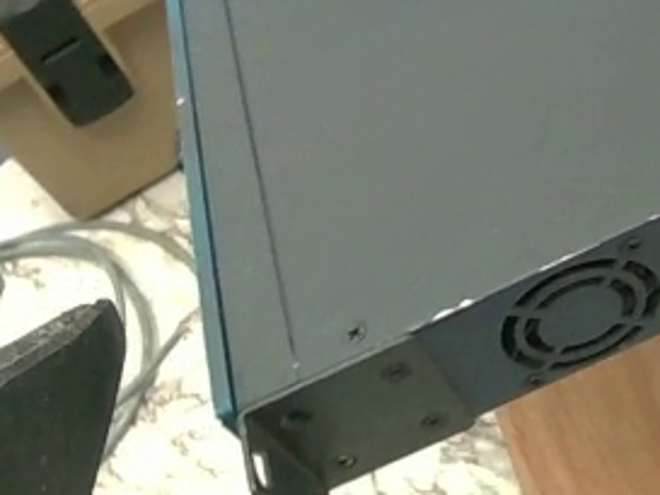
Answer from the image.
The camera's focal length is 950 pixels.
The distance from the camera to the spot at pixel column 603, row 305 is 20.4 centimeters.
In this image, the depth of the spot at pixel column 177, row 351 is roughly 65.3 centimeters.
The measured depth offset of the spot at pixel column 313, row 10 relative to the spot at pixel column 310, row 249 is 5.9 centimeters.
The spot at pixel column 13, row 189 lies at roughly 86.1 centimeters from the camera.
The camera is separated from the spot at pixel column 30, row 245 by 79.3 centimeters.
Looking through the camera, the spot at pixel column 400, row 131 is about 23.3 centimeters away.
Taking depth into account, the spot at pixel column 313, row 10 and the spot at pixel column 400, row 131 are 6.8 centimeters apart.
